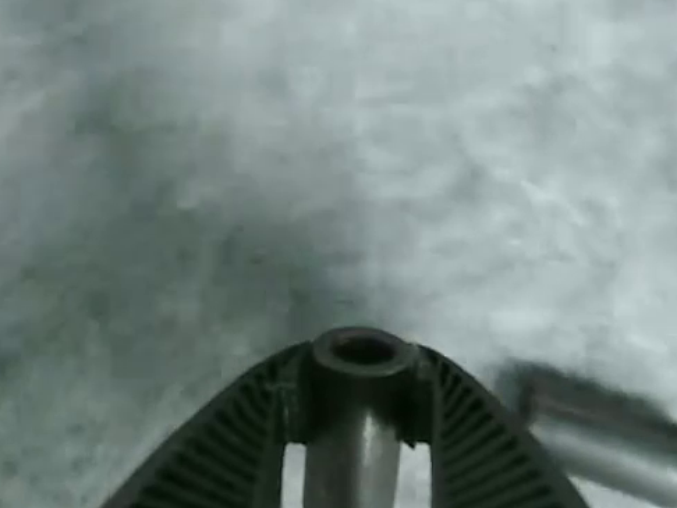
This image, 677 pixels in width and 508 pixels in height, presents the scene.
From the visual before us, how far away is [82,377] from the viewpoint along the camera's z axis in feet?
0.526

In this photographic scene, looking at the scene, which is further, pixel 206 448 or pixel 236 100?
pixel 236 100

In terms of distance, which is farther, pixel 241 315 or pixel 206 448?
pixel 241 315

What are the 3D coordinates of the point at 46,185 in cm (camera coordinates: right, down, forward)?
(-7.0, -1.6, 15.8)

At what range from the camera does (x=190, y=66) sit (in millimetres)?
148

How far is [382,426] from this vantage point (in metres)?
0.110

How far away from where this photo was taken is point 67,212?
0.518 ft

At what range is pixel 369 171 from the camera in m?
0.141

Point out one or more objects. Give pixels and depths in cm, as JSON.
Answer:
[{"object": "sleeve", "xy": [353, 461], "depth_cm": 11.0}]

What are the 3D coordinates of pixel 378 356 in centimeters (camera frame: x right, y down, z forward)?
(0.8, 2.0, 11.9)

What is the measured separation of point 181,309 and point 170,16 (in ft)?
0.223

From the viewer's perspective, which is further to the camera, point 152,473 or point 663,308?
point 663,308

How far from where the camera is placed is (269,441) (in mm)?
98

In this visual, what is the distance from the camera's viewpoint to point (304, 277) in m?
0.146

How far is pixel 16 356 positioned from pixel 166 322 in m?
0.041

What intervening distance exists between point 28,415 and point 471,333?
111 mm

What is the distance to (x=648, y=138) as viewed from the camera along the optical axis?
0.127m
